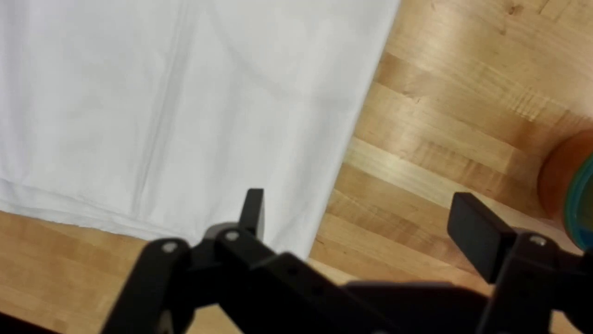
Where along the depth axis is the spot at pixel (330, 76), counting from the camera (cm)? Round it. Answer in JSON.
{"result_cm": 30}
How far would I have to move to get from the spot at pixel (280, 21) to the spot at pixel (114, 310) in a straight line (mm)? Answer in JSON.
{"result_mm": 263}
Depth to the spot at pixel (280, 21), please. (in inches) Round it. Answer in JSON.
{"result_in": 11}
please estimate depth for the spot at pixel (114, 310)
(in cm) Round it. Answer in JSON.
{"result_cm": 8}
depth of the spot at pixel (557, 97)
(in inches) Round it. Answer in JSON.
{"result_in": 12}
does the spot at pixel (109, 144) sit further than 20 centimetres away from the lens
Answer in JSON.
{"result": true}
